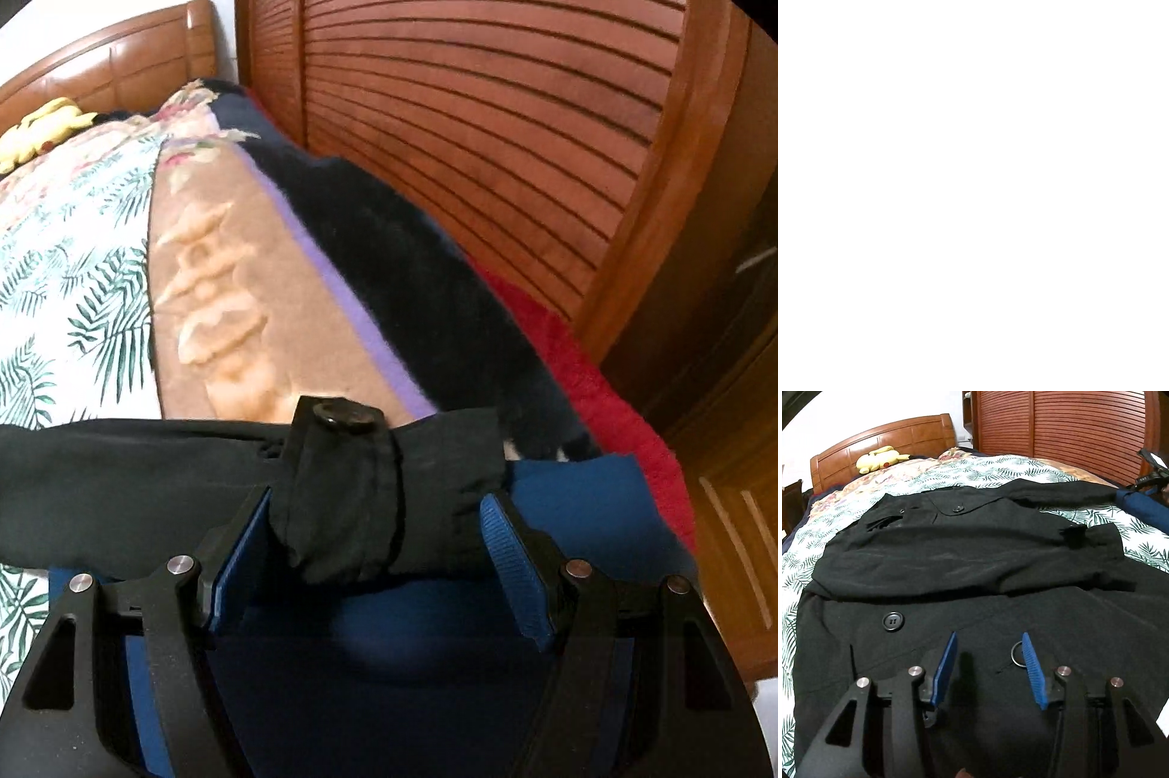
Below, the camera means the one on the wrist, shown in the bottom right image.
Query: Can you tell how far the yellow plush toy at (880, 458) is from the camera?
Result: 43.1 inches
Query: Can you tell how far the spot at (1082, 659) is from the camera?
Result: 4.7 inches
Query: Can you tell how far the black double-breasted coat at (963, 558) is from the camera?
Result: 9.5 inches
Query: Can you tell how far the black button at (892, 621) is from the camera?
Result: 6.7 inches
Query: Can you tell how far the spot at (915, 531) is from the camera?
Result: 11.5 inches
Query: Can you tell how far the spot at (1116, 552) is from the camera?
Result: 6.9 inches
